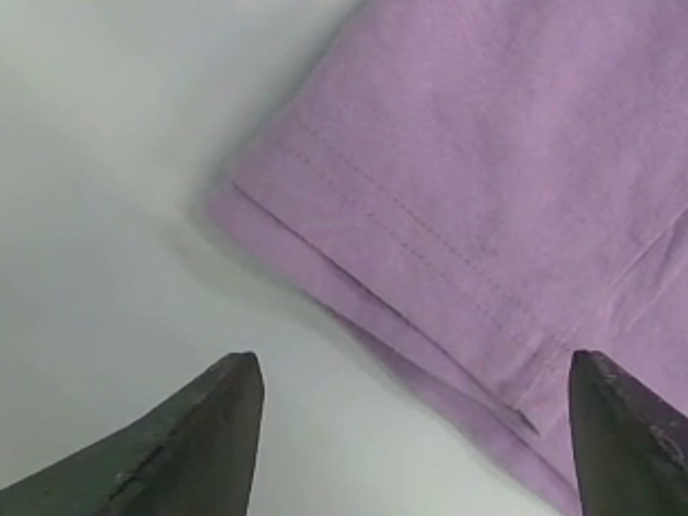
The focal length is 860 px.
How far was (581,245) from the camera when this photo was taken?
204 millimetres

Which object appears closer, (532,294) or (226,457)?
(226,457)

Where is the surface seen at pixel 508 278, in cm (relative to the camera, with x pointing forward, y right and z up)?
(20.6, 3.9, -0.5)

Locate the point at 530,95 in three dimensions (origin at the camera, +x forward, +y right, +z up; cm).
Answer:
(19.7, 4.2, 3.7)

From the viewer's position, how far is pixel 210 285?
8.66 inches

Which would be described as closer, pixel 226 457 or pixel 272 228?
pixel 226 457

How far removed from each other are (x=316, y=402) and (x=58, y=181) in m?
0.083

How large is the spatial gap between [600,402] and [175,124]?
0.419ft

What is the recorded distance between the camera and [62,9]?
0.682ft

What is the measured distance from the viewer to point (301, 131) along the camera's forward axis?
20.2cm

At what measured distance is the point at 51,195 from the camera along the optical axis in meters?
0.217

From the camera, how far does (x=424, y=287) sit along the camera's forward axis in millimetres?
207

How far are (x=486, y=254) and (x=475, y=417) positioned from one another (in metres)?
0.043

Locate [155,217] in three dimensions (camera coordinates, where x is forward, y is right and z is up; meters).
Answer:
(0.217, -0.046, 0.010)

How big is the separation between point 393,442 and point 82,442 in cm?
8.0

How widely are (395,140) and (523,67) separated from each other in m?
0.033

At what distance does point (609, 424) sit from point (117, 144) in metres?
0.141

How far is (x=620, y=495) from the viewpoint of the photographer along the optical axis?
0.371 ft

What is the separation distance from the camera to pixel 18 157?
0.216 m

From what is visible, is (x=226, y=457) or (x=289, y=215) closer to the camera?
(x=226, y=457)

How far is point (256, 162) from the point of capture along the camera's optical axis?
0.205 meters
